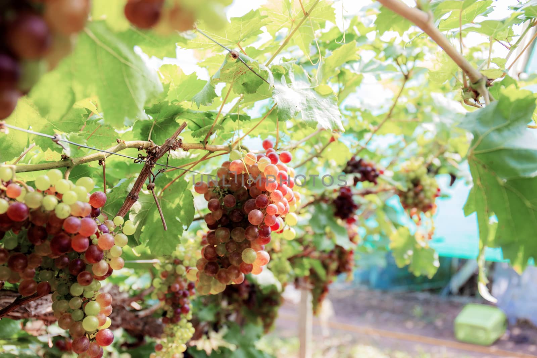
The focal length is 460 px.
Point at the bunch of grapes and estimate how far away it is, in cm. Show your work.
Location: (245, 217)
Opposite edges: (210, 293), (275, 150)
Size in pixels = √((275 − 210)² + (293 − 150)²) = 157 px
True size ≈ 19.3 cm
Distance = focal length × true size / size in pixels = 460 × 19.3 / 157 = 56.5 cm
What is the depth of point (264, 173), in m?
0.557
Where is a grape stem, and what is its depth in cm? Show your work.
Location: (147, 169)
Opposite edges: (118, 215), (183, 121)
Size in pixels = √((183 − 118)² + (215 − 121)²) = 114 px
True size ≈ 13.2 cm
Distance = focal length × true size / size in pixels = 460 × 13.2 / 114 = 53.3 cm
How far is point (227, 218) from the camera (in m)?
0.575
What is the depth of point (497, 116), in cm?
48.6
